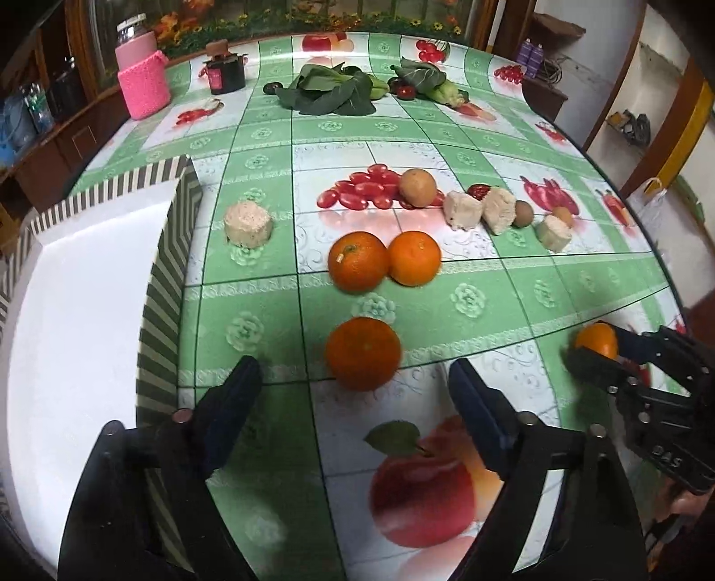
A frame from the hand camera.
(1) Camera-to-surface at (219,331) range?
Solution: 0.132 metres.
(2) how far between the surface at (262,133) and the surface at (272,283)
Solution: 0.177 metres.
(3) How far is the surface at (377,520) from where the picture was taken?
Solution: 0.092 metres.
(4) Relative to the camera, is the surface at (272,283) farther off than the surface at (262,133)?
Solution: No.
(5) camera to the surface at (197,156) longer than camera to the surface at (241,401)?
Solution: Yes.
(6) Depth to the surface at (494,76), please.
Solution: 0.388 metres.
